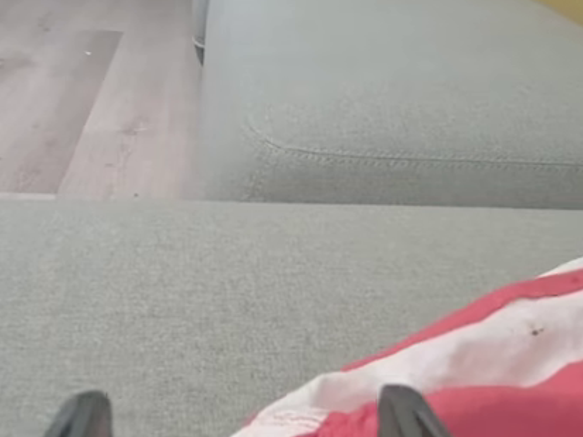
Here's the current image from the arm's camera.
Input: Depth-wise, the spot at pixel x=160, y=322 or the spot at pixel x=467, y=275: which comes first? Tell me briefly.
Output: Closer: the spot at pixel x=160, y=322
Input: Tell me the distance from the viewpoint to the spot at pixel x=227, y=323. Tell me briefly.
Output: Somewhere near 28.7 centimetres.
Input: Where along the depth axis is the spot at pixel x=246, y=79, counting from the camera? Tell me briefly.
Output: 76.7 centimetres or so.
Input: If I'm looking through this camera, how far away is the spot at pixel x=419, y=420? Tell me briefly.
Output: Maybe 9.4 centimetres.
